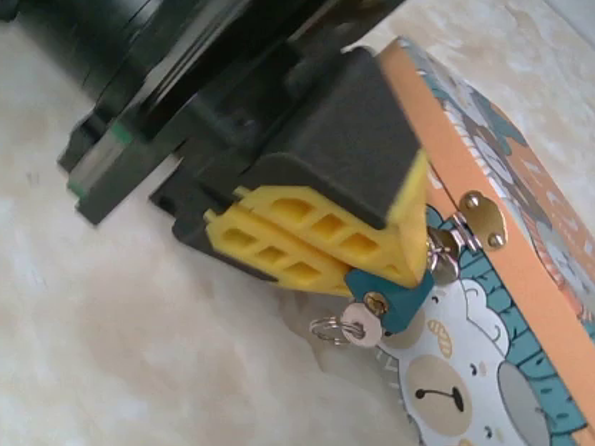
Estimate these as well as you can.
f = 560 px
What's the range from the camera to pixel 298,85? About 15.3 centimetres.
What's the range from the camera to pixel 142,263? About 26.9 centimetres.
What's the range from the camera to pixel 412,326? About 20.9 centimetres.
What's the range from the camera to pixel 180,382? About 24.2 centimetres.
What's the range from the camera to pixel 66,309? About 24.5 centimetres.
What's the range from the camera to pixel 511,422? About 18.8 centimetres.
